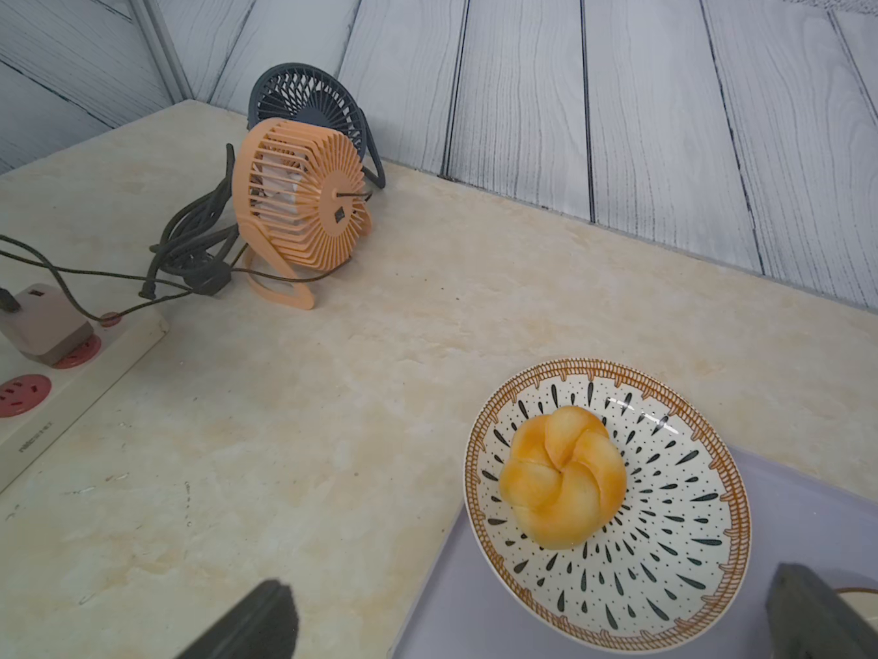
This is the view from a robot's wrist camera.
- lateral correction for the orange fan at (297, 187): left
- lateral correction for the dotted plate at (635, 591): right
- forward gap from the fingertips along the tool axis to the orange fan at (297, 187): 33.3 centimeters
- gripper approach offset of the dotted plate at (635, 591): 12.3 centimeters
